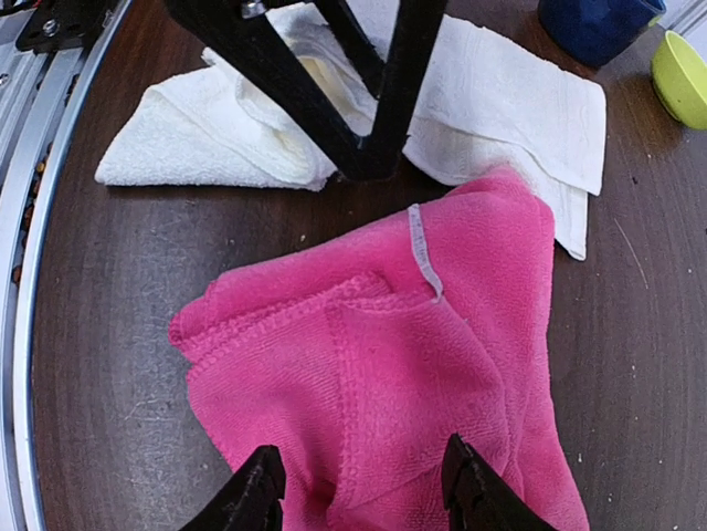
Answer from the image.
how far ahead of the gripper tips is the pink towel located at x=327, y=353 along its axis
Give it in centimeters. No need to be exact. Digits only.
4
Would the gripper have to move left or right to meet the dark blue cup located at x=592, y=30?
right
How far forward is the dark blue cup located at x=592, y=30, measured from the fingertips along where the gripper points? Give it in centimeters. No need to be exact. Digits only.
21
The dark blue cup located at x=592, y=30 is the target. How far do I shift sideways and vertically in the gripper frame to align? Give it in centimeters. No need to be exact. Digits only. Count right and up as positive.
18, 17
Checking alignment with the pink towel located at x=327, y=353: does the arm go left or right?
left
